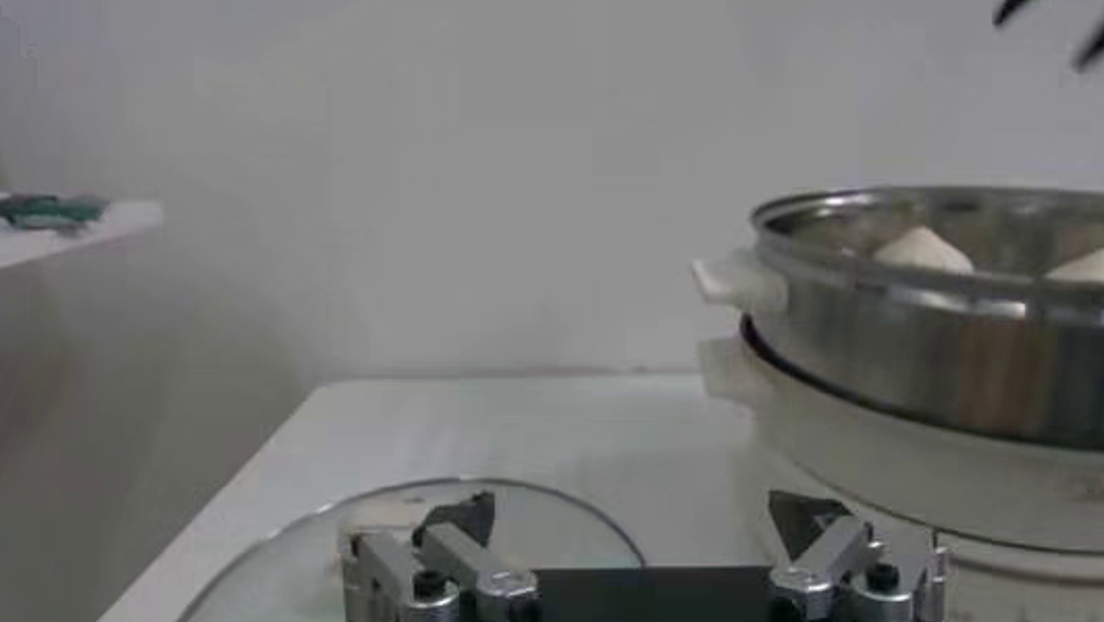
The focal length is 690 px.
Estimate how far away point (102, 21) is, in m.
0.622
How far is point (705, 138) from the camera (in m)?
0.666
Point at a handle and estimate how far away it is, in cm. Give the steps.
Location: (739, 281)
Opposite edges: (697, 281), (784, 281)
Size in the image = 784 - 697 = 87 px
Actual size ~ 4.8 cm
Distance = focal length * actual size / size in the image = 690 * 4.8 / 87 = 38.1 cm
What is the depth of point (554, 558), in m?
0.458
